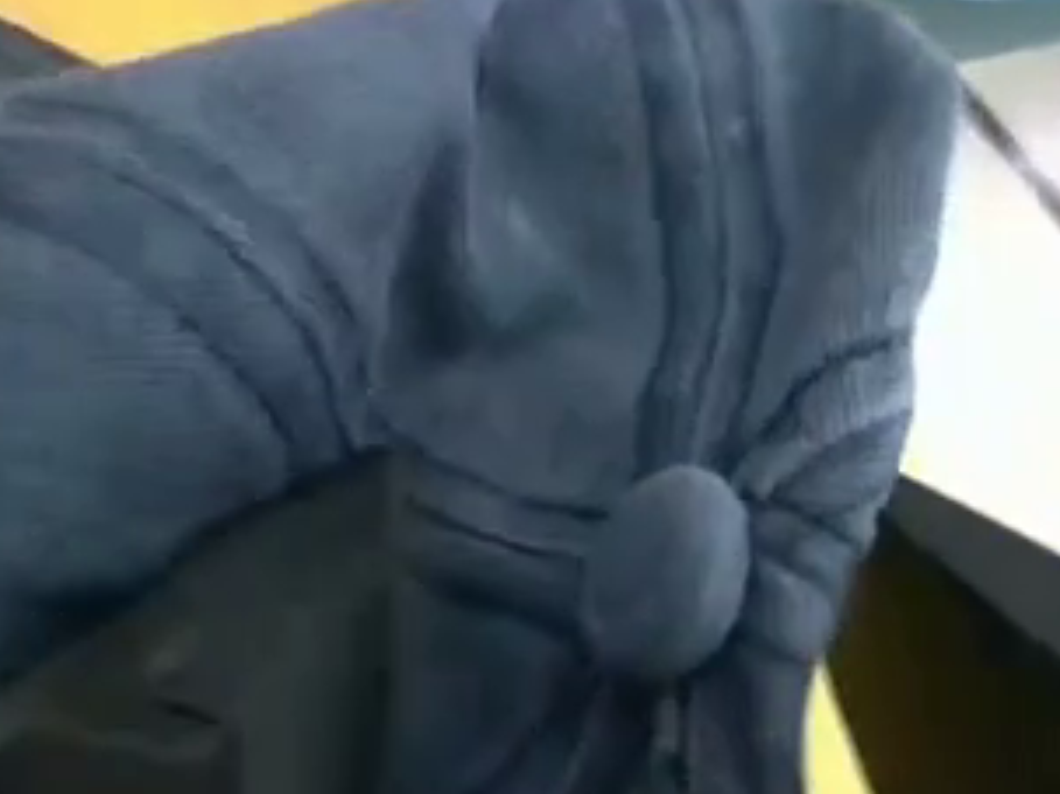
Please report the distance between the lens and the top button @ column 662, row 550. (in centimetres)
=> About 8.4 centimetres.
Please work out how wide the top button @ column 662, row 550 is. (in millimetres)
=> Looks like 11 millimetres.
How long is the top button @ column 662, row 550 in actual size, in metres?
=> Estimated 0.016 metres.
